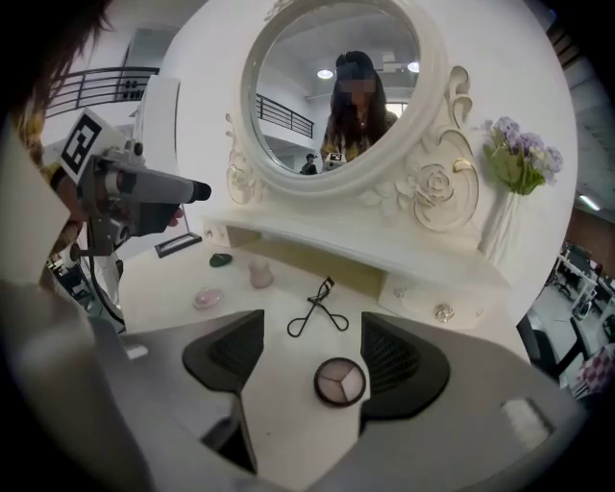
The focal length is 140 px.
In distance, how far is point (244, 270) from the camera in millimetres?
294

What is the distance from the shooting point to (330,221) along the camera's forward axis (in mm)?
312

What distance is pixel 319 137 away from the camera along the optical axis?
478.5cm

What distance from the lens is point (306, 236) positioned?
0.229 metres

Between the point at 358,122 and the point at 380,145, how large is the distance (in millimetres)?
594

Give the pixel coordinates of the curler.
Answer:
(315, 302)

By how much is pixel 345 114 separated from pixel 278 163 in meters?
0.573

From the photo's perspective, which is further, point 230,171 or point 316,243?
point 230,171

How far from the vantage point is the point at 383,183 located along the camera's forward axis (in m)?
0.238

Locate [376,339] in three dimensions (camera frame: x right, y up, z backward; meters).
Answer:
(0.037, -0.055, -0.069)

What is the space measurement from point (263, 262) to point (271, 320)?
9.6 cm

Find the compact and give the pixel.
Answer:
[341,381]

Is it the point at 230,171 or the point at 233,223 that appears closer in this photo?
the point at 233,223

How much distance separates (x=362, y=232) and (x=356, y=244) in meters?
0.063

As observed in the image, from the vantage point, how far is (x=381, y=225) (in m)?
0.267

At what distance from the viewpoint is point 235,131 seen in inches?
13.83

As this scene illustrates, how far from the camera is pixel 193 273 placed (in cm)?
27.2

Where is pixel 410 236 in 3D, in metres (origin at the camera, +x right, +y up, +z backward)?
(0.185, 0.010, -0.235)

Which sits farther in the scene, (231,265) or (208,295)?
(231,265)
